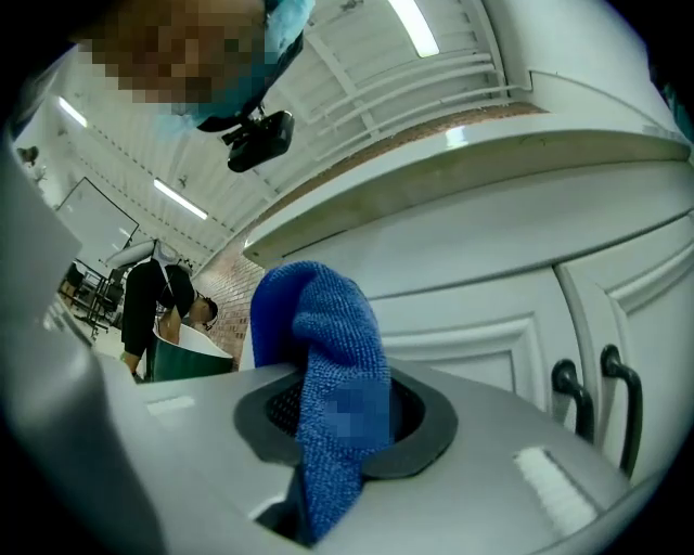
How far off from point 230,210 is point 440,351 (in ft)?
11.05

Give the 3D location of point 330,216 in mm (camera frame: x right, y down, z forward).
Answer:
(-22, -66, 176)

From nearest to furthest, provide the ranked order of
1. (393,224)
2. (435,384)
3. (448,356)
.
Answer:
(435,384), (448,356), (393,224)

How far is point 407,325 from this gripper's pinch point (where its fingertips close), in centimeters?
5.1

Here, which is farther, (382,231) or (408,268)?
(382,231)

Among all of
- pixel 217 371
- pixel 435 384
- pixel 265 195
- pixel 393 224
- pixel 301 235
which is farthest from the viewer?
pixel 265 195

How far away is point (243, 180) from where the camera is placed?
1943 mm

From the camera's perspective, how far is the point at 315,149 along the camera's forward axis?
64.12 inches

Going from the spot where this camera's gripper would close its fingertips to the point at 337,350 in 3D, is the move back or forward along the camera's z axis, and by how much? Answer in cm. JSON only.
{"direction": "back", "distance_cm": 3.9}

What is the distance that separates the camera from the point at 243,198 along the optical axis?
7.279 feet

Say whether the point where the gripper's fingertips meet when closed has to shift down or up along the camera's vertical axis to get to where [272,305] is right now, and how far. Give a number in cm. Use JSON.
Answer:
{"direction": "up", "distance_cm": 3.7}

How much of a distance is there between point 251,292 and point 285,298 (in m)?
1.47

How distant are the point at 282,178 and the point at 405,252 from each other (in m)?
2.47

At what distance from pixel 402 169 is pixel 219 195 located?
10.472ft

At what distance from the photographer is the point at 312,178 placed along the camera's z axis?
1.74 m

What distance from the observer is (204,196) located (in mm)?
2068

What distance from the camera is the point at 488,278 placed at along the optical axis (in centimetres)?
9.4

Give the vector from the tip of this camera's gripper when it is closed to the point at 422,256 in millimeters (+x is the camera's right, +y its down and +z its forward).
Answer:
(67, -69, 21)

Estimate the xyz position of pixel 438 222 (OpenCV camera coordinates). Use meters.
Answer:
(0.079, -0.047, 0.133)

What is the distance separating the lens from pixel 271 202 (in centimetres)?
223.2

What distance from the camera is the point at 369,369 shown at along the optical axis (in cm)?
6.6

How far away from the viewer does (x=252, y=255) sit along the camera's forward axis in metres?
0.25

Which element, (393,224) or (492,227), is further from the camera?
(393,224)

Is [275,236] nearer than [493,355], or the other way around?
[493,355]

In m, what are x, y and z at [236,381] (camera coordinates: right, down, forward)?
(-0.050, 0.047, 0.057)

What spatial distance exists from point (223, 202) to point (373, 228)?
3207mm

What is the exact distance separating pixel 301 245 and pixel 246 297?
1.38 meters
